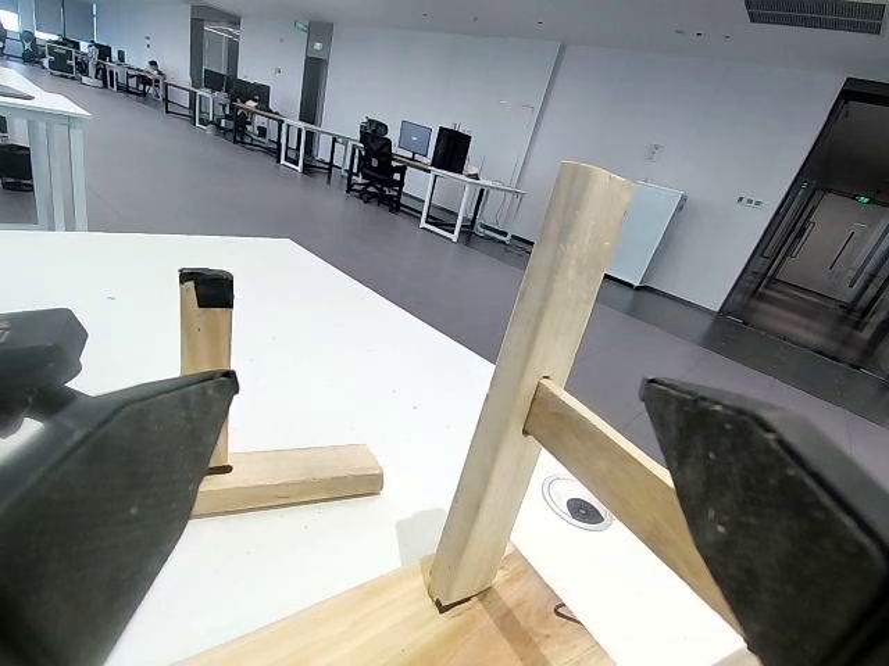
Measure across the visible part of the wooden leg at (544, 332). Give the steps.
Physical span ~ 20.7 cm
Edges: (454, 603), (600, 169)
Span in pixels = sqrt((600 - 454)**2 + (603 - 169)**2) = 458 px
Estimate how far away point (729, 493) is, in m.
0.066
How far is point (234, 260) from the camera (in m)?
0.620
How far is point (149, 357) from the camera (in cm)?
36.1
